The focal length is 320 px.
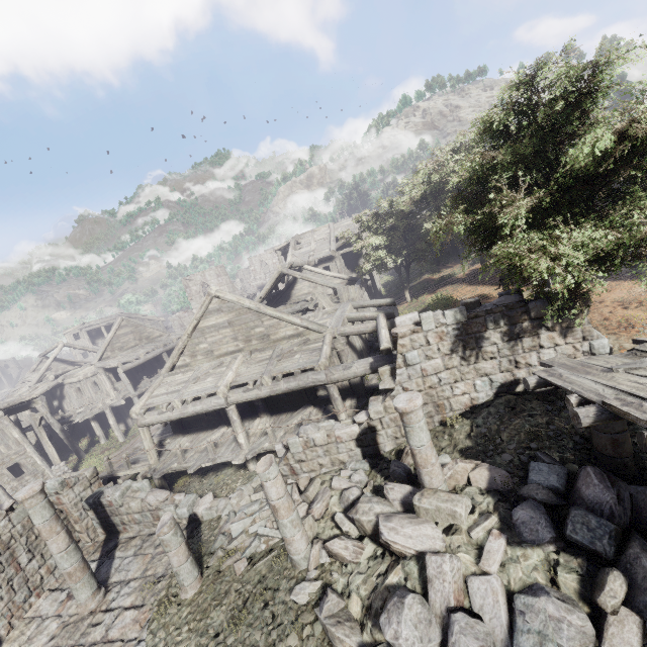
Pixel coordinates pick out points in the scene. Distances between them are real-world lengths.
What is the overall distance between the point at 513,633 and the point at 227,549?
291 inches

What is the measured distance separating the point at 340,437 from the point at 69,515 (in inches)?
414

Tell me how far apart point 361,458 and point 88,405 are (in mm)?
26987

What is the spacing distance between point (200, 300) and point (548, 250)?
4504cm

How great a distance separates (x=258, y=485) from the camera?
11117mm

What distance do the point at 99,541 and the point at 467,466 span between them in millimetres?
13416

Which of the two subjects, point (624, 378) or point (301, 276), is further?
point (301, 276)

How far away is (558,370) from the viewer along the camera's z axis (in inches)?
259

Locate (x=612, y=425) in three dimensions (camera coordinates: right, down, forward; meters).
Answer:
(5.29, 1.86, 5.93)

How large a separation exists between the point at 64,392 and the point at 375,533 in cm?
3235

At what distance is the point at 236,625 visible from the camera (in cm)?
716

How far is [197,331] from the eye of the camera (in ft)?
49.1

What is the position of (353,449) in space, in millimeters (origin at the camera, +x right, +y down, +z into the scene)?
(904, 3815, 9805)

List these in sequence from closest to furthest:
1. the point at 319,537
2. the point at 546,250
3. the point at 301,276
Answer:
the point at 546,250, the point at 319,537, the point at 301,276

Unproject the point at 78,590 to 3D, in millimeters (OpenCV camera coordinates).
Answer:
(-6903, 7529, 9109)

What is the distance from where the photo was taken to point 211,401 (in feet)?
42.0

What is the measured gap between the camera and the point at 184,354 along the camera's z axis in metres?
15.5

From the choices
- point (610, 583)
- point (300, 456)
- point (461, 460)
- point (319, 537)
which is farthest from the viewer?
point (300, 456)

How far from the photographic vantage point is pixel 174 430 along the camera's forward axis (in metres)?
15.8

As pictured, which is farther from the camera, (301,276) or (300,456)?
(301,276)

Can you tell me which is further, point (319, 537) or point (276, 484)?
point (319, 537)

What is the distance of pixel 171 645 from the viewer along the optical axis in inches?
292

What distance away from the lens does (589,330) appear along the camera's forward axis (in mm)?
8094
